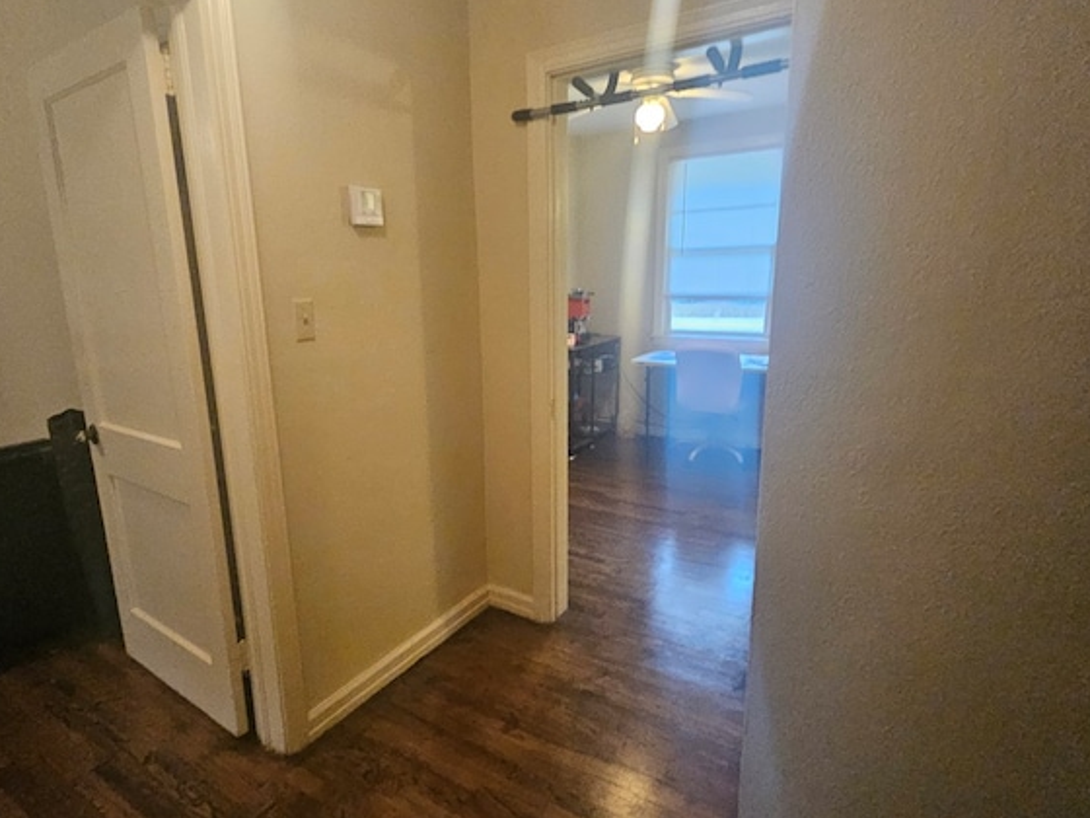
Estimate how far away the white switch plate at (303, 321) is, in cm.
163.7
